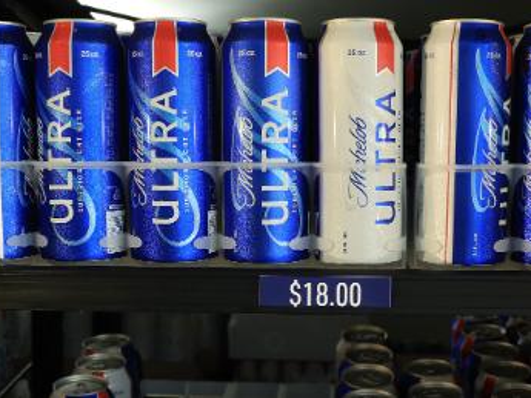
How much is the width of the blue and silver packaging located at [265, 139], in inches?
It measures about 2.6 inches.
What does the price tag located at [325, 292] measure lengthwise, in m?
Somewhere around 0.102 metres.
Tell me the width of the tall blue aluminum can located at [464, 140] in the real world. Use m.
roughly 0.068 metres
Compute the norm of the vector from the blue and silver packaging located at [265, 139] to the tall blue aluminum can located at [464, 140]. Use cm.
About 15.6 centimetres.
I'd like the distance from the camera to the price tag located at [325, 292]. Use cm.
It's about 89.8 centimetres away.
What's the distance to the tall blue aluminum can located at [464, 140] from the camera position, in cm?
Depth: 91.1 centimetres.
